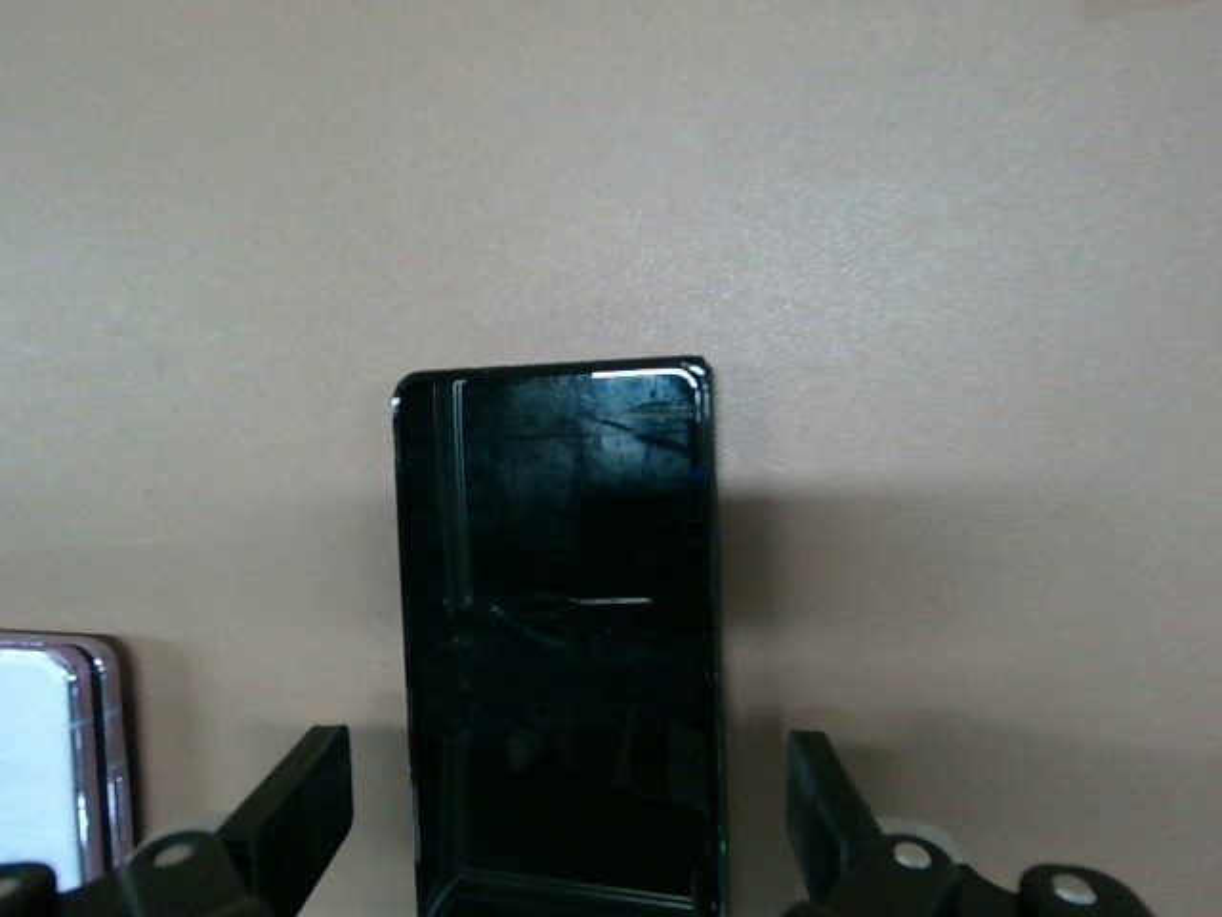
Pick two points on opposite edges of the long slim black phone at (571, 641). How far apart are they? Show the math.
True size ≈ 6.8 cm
Opposite edges: (408, 647), (717, 636)
Apparent size = sqrt((717 - 408)^2 + (647 - 636)^2) = 309 px
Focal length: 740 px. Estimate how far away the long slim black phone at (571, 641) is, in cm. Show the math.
Depth = focal length * true size / apparent size = 740 * 6.8 / 309 = 16.3 cm
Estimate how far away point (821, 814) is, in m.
0.12
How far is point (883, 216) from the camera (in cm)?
15.2
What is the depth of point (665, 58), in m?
0.16
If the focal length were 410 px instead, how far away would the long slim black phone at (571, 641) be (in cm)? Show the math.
Depth = focal length * true size / apparent size = 410 * 6.8 / 309 = 9.0 cm
